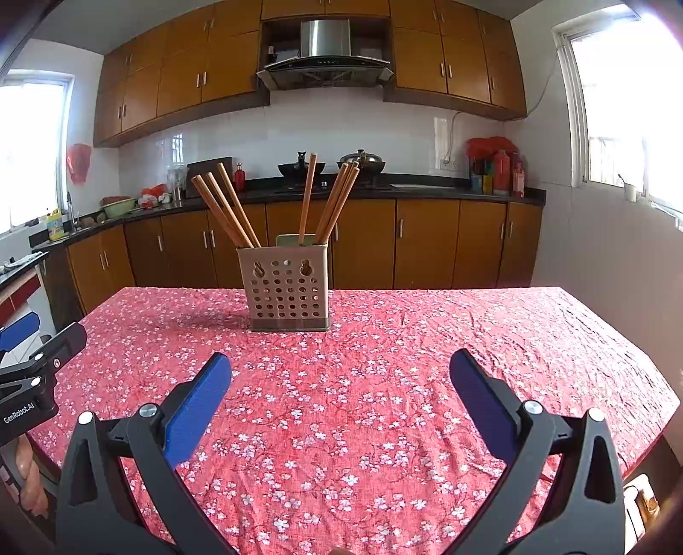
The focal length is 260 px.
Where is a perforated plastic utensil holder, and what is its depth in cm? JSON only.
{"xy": [285, 278], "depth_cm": 38.1}
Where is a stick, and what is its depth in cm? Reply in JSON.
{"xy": [243, 220], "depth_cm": 33.5}
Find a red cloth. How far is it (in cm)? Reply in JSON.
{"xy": [342, 436], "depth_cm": 23.4}
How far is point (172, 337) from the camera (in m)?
0.382
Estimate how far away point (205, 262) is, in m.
1.550
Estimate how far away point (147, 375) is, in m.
0.289
